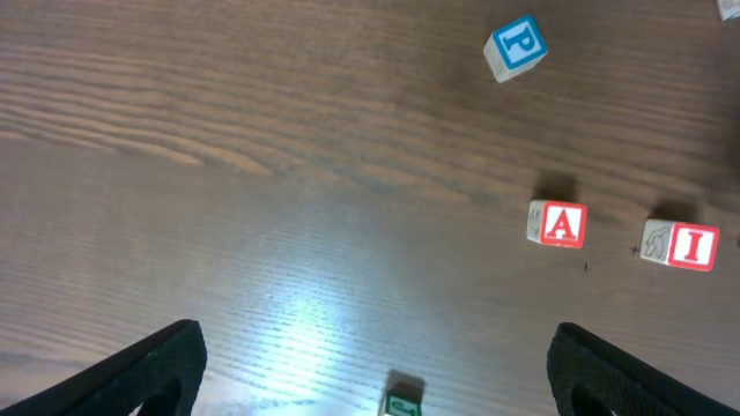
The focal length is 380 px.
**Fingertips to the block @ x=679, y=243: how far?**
roughly 0.260 metres

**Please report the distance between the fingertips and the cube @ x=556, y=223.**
roughly 0.209 metres

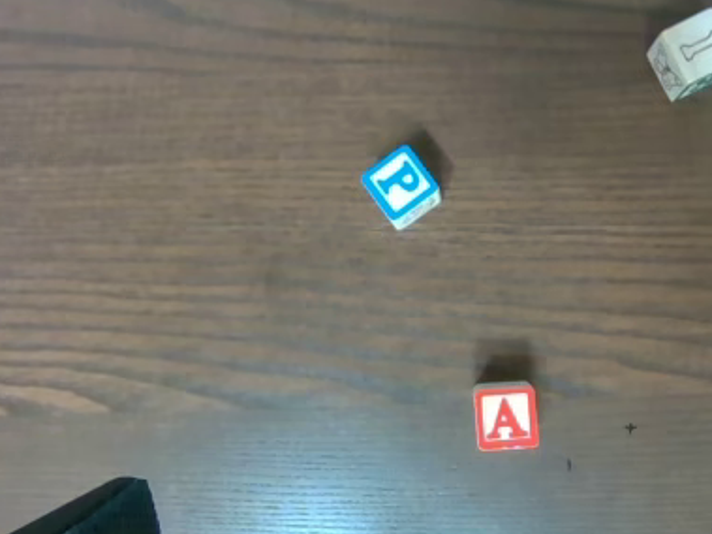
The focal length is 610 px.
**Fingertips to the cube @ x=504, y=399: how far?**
roughly 0.208 metres

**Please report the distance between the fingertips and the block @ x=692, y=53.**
roughly 0.289 metres

